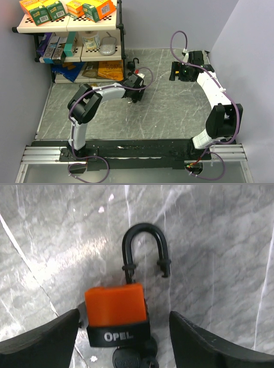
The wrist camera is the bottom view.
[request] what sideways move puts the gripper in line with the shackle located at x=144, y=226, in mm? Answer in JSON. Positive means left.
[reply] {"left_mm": -14}
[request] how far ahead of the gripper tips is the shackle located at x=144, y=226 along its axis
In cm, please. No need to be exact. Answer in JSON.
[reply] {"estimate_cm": 4}
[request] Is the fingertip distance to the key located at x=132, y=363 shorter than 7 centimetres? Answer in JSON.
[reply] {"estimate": true}
